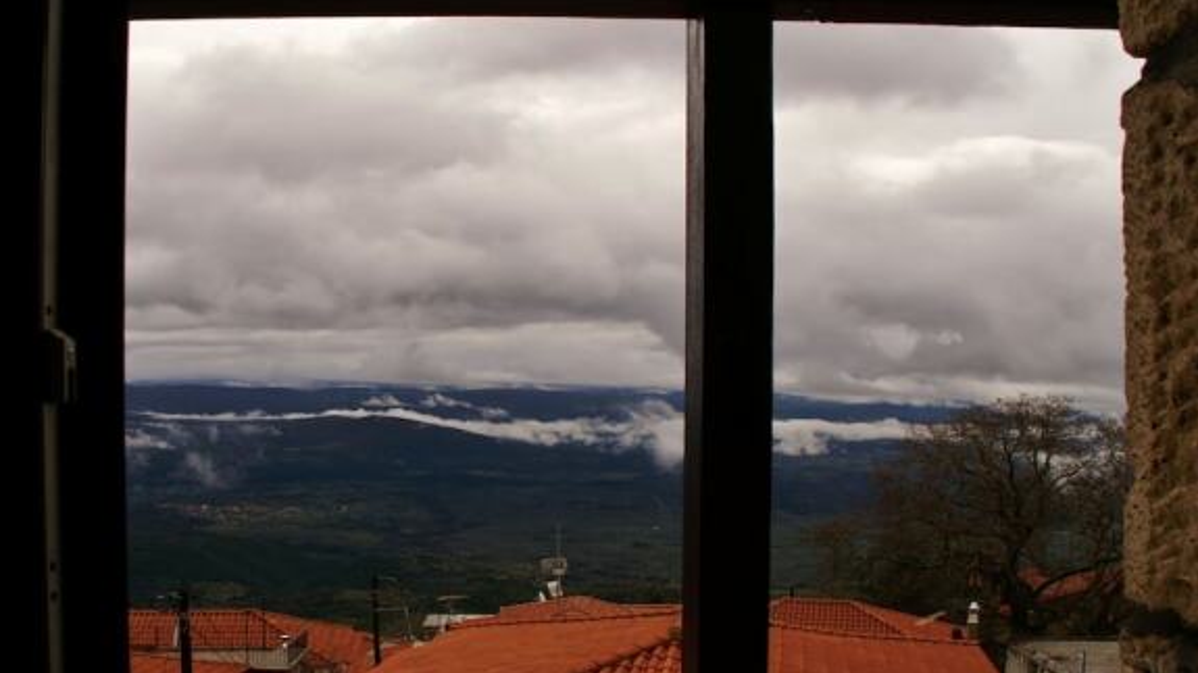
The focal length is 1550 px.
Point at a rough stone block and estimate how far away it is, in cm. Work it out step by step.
Position in the image: (1192, 346)
Edges: (1192, 80), (1192, 621)
Size in the image = 621 - 80 = 541 px
Real size ≈ 58.0 cm
Distance = focal length × real size / size in the image = 1550 × 58.0 / 541 = 166.2 cm
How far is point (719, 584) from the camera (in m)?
1.743
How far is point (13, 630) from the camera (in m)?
1.583
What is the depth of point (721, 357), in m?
1.735
